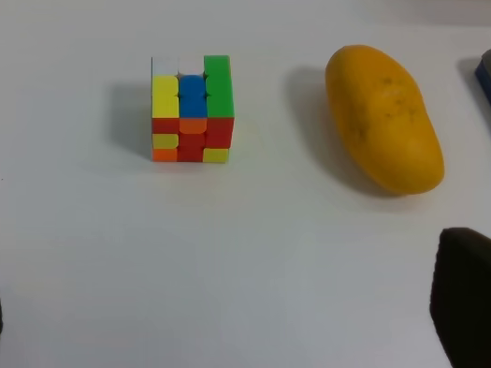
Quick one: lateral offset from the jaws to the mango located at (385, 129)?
0.110 m to the right, more or less.
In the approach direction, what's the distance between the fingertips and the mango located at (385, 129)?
Roughly 0.198 m ahead of the tips.
